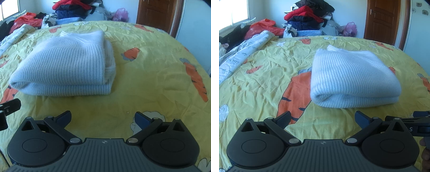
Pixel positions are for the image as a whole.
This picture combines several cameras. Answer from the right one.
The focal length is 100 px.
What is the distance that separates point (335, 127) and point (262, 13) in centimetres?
313.0

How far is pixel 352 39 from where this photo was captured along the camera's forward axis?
0.639m

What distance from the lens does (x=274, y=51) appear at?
44.7 centimetres

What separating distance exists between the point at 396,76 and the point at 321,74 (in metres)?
0.320

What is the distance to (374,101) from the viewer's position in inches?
8.15

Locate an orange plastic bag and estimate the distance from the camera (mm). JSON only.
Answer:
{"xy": [262, 27], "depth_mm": 694}

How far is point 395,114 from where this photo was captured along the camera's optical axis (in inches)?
7.76

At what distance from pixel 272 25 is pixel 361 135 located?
3.637ft

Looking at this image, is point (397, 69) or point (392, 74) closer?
point (392, 74)

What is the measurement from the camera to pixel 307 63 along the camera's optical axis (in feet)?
1.203

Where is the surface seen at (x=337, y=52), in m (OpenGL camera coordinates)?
(0.044, 0.108, -0.288)

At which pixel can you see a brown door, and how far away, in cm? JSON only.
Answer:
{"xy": [382, 19], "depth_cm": 159.7}

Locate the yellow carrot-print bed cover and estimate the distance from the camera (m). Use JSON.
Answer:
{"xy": [265, 74], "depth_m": 0.303}

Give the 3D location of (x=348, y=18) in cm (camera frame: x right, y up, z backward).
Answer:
(58.4, 159.2, -181.2)

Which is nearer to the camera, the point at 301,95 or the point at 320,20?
the point at 301,95

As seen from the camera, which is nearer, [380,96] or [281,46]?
[380,96]

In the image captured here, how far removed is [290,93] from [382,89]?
8.84 inches

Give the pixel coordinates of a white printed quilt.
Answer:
(238, 55)

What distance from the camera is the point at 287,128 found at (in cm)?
18.2

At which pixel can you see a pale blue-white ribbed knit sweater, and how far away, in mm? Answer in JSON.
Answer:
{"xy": [350, 78], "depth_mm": 193}

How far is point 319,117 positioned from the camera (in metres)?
0.202

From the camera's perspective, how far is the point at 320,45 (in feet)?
1.673
